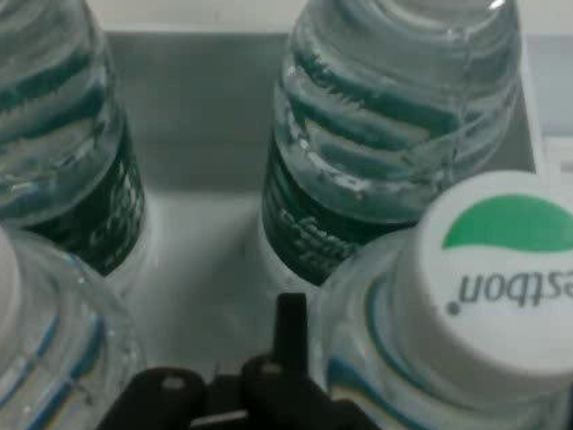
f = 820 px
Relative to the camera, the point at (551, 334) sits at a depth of 0.12 metres.
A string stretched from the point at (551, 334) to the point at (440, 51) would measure 0.08 metres.
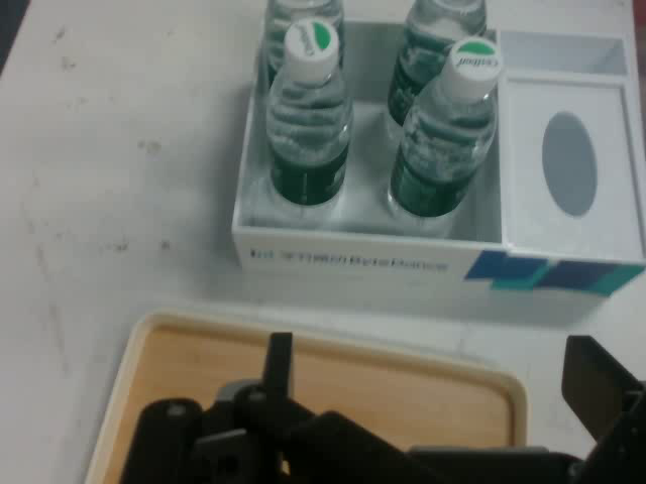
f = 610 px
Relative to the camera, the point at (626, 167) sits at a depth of 0.46 metres.
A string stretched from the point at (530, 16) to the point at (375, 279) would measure 0.32 metres.
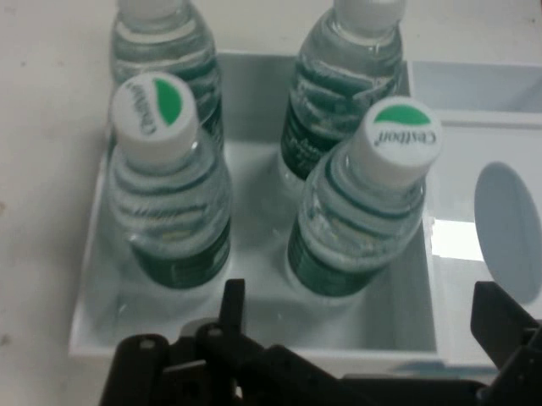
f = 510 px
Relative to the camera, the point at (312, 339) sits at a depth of 0.35 metres.
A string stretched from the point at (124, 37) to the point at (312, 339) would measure 0.22 metres.
